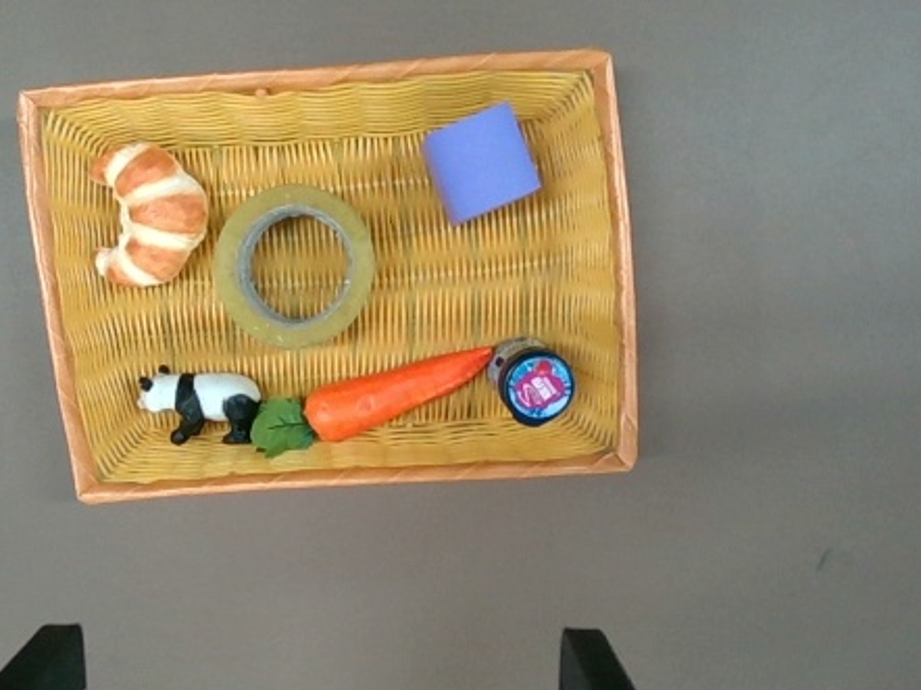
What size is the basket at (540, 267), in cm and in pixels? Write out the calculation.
True span ≈ 39.5 cm
Edges: (44, 299), (630, 257)
Apparent span = √((630 - 44)² + (299 - 257)²) = 588 px
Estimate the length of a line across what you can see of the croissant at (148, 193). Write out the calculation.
True span ≈ 9.7 cm
Edges: (145, 142), (155, 283)
Apparent span = √((155 - 145)² + (283 - 142)²) = 141 px
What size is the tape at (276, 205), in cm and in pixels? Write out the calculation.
True span ≈ 11.5 cm
Edges: (294, 186), (294, 347)
Apparent span = 347 - 186 = 161 px
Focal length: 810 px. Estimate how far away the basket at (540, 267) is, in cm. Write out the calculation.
Depth = focal length × true span / apparent span = 810 × 39.5 / 588 = 54.4 cm
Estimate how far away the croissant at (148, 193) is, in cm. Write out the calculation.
Depth = focal length × true span / apparent span = 810 × 9.7 / 141 = 55.7 cm
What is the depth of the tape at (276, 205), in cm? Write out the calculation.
Depth = focal length × true span / apparent span = 810 × 11.5 / 161 = 57.9 cm
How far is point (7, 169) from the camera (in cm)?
59.5
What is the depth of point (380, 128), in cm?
57.8
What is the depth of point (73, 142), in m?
0.563
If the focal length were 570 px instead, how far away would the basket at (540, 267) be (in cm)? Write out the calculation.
Depth = focal length × true span / apparent span = 570 × 39.5 / 588 = 38.3 cm
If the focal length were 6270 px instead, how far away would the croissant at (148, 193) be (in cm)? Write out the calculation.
Depth = focal length × true span / apparent span = 6270 × 9.7 / 141 = 431.3 cm
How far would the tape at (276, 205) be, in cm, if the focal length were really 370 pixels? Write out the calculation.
Depth = focal length × true span / apparent span = 370 × 11.5 / 161 = 26.4 cm
